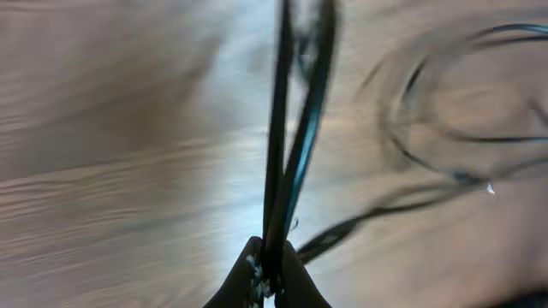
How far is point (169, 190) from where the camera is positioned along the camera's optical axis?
10.63 inches

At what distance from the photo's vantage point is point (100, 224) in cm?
26.5

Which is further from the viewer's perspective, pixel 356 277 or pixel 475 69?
pixel 356 277

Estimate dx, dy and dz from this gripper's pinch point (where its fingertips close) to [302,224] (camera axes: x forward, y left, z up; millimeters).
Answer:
(222, -32, -46)

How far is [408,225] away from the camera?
0.356 metres

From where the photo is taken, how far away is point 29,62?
213mm

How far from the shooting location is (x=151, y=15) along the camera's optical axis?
22.1 centimetres

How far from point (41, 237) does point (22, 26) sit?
0.183 meters

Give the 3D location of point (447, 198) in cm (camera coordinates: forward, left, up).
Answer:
(35.6, -22.2, -5.8)

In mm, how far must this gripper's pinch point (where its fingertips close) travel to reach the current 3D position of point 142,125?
199

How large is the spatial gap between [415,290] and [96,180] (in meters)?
0.431

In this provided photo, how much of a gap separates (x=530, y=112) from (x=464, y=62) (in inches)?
5.10

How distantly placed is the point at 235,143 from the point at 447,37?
0.244m

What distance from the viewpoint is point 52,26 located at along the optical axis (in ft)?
0.686

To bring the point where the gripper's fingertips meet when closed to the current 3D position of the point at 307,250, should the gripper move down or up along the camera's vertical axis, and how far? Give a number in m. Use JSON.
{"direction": "down", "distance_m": 0.081}

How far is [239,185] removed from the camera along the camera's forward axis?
285 mm

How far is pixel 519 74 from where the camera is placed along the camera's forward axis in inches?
12.61

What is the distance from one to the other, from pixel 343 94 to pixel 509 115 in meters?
0.226

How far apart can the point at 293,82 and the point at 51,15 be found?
19.6cm

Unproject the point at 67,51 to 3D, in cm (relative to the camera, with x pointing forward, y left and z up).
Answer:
(21.6, 16.3, 8.1)

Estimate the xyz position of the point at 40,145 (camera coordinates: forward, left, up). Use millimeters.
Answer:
(232, 198, 7)

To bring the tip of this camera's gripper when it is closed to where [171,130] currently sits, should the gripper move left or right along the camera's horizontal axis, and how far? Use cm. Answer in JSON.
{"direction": "left", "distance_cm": 9.3}

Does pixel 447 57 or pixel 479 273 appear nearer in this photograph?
pixel 447 57

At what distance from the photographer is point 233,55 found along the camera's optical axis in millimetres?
244

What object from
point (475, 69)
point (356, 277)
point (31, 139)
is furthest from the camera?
point (356, 277)

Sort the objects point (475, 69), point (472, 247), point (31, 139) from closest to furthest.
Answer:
point (31, 139), point (475, 69), point (472, 247)

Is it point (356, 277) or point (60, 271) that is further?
point (356, 277)
